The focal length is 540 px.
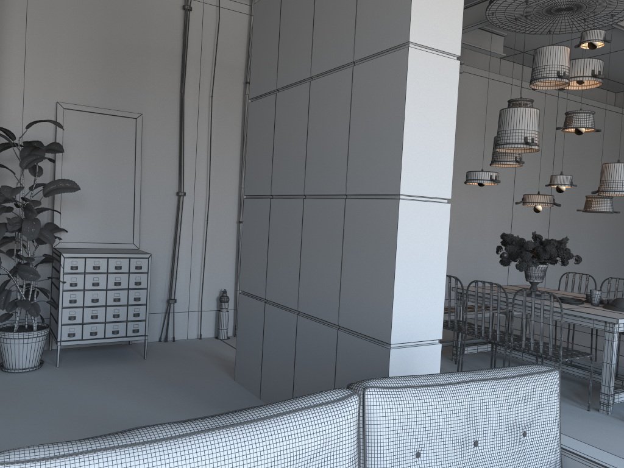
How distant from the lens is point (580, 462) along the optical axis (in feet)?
7.01

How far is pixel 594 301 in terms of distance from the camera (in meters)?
4.96

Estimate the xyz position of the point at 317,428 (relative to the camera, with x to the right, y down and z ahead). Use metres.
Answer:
(0.02, 0.56, 1.55)

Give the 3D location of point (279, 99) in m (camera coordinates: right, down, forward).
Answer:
(-0.25, -1.04, 4.15)

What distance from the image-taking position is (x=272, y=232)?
419 cm

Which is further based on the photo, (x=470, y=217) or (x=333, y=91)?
(x=470, y=217)

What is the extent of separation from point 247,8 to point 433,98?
4.01 m

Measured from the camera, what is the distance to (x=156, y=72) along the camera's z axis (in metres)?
5.77

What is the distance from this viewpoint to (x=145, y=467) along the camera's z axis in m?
1.29

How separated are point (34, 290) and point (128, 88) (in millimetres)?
2239

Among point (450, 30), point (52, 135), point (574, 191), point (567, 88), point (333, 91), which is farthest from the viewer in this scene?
point (574, 191)

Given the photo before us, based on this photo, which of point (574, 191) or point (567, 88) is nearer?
point (567, 88)

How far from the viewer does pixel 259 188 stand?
4394mm

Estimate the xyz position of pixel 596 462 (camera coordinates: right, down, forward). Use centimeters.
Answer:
(110, 88, 208)

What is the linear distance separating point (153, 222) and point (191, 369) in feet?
5.69

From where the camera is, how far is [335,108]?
3.48 meters

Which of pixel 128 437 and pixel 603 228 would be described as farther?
pixel 603 228

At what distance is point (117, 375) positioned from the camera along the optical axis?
15.4 ft

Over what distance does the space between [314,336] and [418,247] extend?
1040 mm

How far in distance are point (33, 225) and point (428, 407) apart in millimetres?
3790

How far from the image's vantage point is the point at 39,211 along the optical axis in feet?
15.8

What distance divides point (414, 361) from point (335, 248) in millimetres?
851

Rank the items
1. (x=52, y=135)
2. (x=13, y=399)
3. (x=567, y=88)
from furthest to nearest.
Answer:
(x=567, y=88)
(x=52, y=135)
(x=13, y=399)
